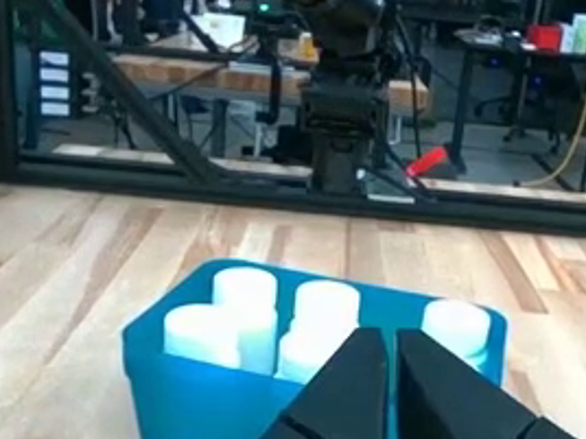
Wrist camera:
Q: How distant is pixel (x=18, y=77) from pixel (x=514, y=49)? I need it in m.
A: Looks like 3.096 metres.
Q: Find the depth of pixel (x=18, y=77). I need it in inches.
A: Roughly 30.2 inches from the viewpoint.
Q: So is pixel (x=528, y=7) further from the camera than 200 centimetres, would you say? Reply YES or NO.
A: YES.
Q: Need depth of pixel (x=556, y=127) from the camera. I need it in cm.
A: That's 388.6 centimetres.
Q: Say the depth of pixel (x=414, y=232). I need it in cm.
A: Looks like 72.8 centimetres.
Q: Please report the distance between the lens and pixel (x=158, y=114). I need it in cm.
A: Pixel (x=158, y=114) sits about 75.6 centimetres away.
